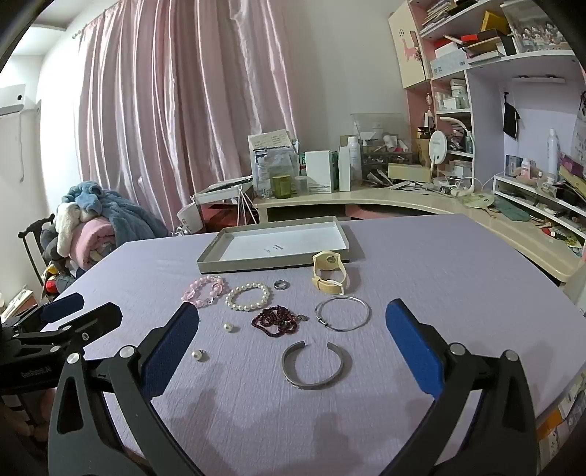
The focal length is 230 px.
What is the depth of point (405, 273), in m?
0.347
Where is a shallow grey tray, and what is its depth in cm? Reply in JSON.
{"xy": [273, 245], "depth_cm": 51.4}
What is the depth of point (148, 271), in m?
0.460
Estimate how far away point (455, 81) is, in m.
0.648
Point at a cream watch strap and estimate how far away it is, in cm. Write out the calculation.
Location: (322, 260)
Endpoints: (313, 272), (346, 273)
Span in pixels = sqrt((346 - 313)^2 + (273 - 272)^2) = 33 px
True span: about 5.7 cm
Depth = focal length * true span / span in pixels = 230 * 5.7 / 33 = 39.7 cm
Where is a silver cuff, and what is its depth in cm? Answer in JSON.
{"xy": [297, 346], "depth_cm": 24.1}
